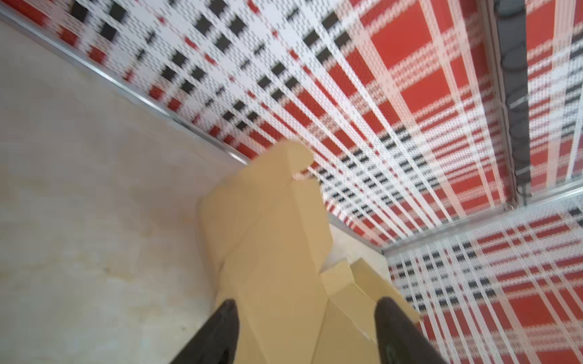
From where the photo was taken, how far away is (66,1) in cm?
30.4

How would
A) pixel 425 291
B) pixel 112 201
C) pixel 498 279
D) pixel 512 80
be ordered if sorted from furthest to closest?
1. pixel 425 291
2. pixel 498 279
3. pixel 512 80
4. pixel 112 201

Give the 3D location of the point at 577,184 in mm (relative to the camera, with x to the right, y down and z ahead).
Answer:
(794, 6, 581)

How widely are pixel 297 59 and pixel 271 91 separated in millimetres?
69

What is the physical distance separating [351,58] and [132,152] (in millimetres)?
337

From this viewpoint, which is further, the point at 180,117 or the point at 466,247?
the point at 466,247

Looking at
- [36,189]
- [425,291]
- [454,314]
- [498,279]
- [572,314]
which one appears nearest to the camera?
[36,189]

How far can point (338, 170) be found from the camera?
577 millimetres

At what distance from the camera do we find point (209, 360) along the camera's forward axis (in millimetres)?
71

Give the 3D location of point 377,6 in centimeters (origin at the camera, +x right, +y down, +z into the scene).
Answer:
(11.5, -21.8, 29.9)

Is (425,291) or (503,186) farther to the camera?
(425,291)

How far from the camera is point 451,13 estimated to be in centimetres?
29.9

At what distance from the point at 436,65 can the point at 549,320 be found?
2.276 ft

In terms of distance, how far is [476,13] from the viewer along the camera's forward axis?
298 mm

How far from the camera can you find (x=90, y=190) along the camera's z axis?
10.54 inches

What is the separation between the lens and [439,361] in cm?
6.1

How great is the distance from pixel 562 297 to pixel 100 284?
3.131 ft

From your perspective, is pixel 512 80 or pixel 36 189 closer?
pixel 36 189

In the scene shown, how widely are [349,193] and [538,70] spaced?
437 mm

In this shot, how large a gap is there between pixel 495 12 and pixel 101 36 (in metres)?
0.516

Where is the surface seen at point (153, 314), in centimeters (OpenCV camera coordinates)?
(-14.8, 13.3, 26.1)

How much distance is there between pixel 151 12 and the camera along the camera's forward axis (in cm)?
31.2

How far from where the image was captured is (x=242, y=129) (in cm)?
46.9
